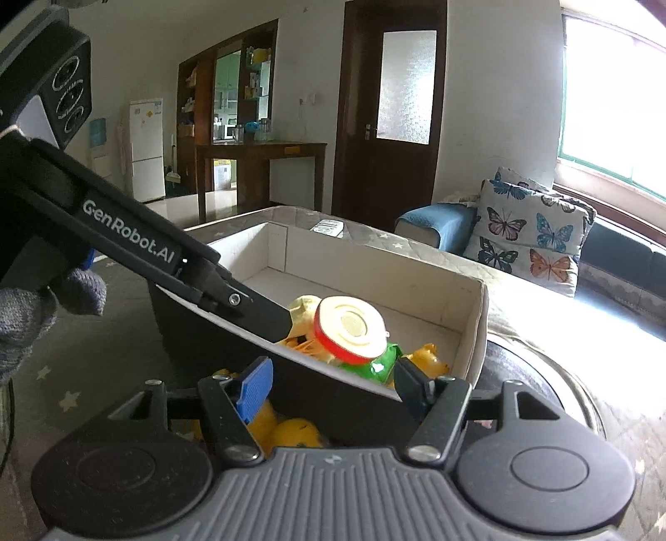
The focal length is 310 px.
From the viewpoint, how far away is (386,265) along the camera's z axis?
0.340 meters

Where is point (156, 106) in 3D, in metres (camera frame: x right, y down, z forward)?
(-2.301, -2.379, 3.074)

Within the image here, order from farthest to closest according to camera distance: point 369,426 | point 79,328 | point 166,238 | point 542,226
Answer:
1. point 542,226
2. point 79,328
3. point 369,426
4. point 166,238

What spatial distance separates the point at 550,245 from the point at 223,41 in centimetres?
379.9

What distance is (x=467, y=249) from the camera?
143.0 cm

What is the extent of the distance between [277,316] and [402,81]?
2.580 metres

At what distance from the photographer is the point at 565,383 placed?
255 mm

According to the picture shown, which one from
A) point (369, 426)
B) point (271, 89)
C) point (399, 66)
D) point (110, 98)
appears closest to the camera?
point (369, 426)

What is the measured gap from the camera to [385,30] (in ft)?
6.041

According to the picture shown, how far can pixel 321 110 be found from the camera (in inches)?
88.12

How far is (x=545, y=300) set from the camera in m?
0.412

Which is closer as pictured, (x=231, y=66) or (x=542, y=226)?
(x=542, y=226)

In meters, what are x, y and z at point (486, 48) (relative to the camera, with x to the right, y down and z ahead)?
(0.964, -1.496, 1.316)

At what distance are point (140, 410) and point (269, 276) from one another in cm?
33.9

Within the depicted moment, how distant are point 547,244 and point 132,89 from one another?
15.607 feet

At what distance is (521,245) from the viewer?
51.06 inches

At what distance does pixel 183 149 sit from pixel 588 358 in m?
4.563

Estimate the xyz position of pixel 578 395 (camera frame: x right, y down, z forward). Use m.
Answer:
(0.261, 0.114, 0.235)

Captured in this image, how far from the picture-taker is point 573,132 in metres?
1.645

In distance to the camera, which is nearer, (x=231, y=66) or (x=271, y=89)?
(x=271, y=89)

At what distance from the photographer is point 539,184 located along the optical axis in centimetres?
134.4

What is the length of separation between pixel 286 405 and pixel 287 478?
0.170 meters

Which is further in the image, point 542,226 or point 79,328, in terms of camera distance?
point 542,226
